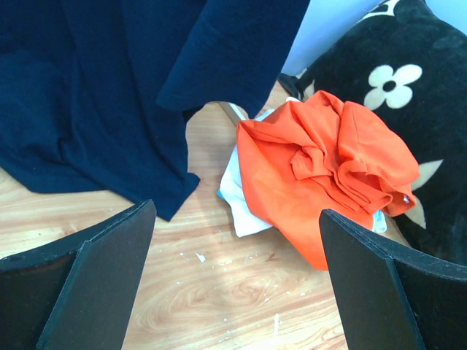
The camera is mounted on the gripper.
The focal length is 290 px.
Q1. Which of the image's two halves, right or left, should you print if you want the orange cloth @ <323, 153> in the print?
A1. right

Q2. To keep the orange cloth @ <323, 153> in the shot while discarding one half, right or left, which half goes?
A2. left

